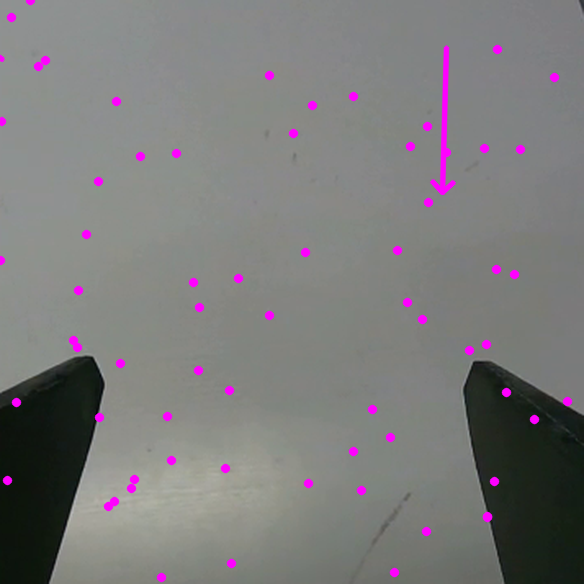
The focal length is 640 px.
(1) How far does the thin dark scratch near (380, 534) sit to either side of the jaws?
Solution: Right 5.7 cm.
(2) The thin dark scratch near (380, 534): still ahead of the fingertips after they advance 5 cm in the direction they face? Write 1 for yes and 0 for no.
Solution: 1
